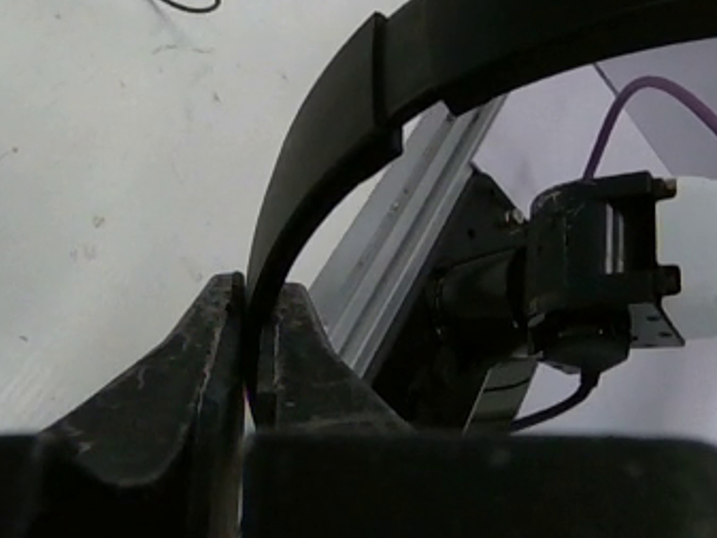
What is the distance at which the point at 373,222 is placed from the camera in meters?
0.489

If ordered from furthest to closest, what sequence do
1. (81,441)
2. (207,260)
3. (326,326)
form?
(326,326), (207,260), (81,441)

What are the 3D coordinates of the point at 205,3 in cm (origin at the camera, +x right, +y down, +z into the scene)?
(-8.3, -14.4, 43.9)

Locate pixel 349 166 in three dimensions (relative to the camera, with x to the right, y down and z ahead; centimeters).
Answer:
(-0.1, -1.2, 9.7)

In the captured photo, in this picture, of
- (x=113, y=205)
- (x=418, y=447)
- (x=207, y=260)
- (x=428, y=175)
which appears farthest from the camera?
(x=428, y=175)

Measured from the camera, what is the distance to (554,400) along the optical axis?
561mm

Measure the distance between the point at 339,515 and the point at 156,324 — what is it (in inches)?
14.15

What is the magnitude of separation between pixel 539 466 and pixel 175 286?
36.9 cm

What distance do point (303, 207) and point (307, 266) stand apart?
34.6 cm

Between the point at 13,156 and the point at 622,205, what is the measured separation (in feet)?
0.908

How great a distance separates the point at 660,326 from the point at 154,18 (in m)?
0.287

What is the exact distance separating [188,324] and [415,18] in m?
0.053

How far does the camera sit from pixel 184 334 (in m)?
0.114

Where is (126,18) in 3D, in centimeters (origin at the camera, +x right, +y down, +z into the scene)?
(-11.6, -12.6, 40.3)

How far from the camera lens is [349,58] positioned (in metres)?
0.108

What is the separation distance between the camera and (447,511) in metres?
0.034

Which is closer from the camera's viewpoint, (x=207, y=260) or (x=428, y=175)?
(x=207, y=260)

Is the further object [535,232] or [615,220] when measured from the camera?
[535,232]

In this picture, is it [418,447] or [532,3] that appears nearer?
[418,447]

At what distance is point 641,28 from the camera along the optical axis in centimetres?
8.2

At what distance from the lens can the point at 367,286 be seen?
47.6 centimetres

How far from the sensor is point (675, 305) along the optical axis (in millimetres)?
380

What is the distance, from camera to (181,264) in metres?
0.396
